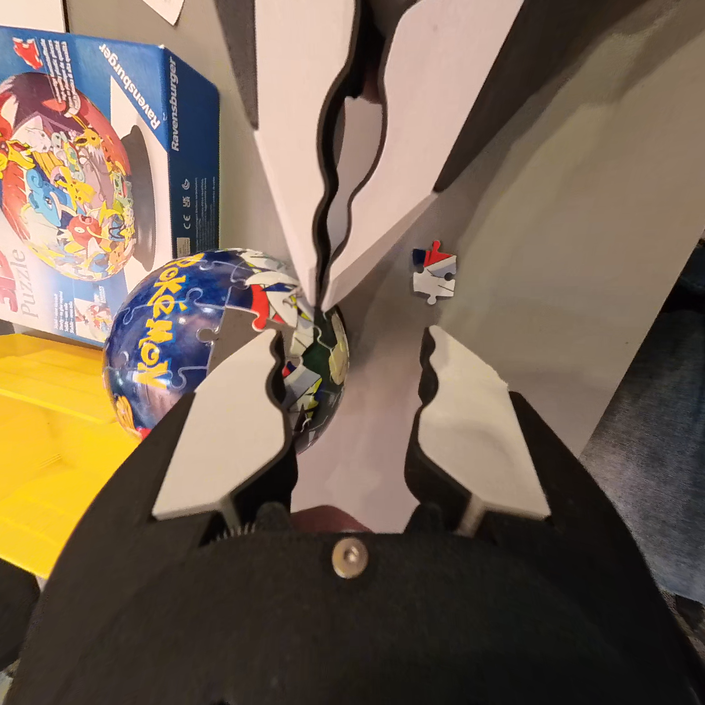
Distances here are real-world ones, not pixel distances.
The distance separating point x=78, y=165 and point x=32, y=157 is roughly 4 centimetres.
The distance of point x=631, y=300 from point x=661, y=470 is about 14 centimetres.
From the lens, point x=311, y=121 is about 8 centimetres away.
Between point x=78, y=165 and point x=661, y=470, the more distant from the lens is point x=661, y=470.
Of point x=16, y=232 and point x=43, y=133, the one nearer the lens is point x=43, y=133.
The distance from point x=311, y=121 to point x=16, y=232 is 27 centimetres.
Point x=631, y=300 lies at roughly 17 centimetres from the camera.
